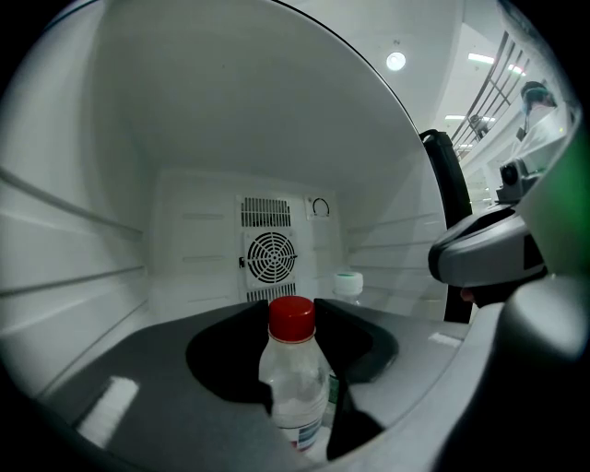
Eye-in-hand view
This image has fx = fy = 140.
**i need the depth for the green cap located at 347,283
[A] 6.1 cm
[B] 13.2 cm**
B

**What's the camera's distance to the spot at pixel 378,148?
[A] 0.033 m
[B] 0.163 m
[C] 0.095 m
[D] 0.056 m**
B

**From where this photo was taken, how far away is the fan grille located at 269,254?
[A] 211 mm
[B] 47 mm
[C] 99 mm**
A

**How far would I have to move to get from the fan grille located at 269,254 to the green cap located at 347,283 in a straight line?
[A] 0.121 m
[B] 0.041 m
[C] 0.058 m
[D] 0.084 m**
A

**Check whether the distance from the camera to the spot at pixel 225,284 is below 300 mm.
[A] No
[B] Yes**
B

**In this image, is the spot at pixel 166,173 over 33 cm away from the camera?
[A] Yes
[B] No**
B

